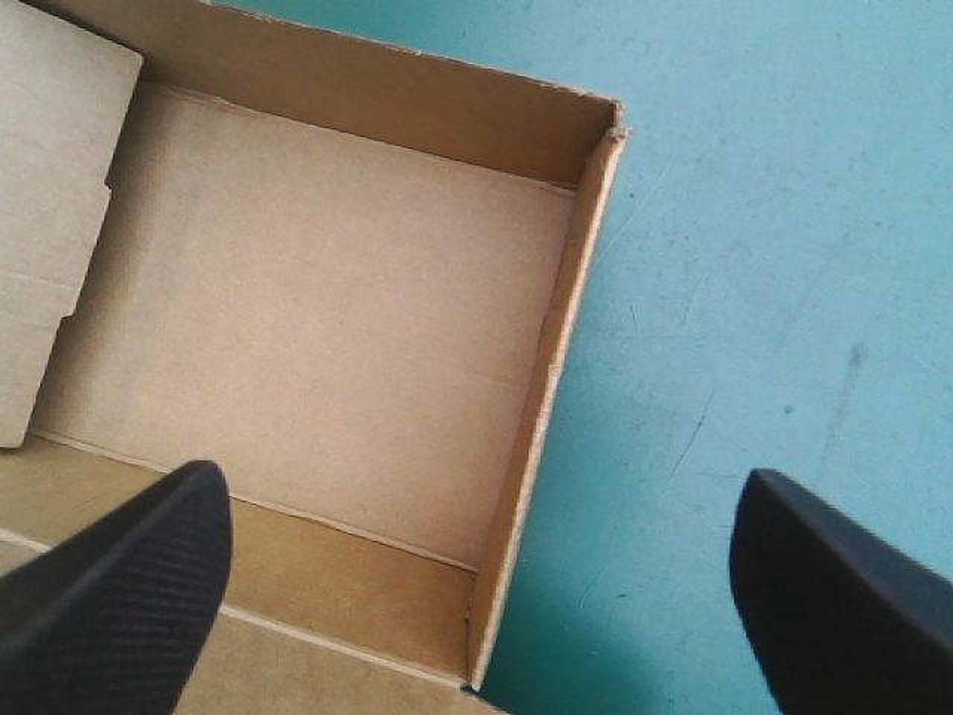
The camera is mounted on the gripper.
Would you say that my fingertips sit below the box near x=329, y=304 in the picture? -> Yes.
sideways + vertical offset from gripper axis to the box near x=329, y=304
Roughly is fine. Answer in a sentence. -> The sideways and vertical offset from the gripper's axis to the box near x=329, y=304 is 0.07m left and 0.04m down.
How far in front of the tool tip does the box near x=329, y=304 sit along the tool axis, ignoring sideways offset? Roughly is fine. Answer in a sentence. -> The box near x=329, y=304 lies ahead of the gripper tips, along the gripper axis, by 0.22m.
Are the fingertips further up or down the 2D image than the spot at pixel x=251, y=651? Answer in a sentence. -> The fingertips are further up in the 2D image.
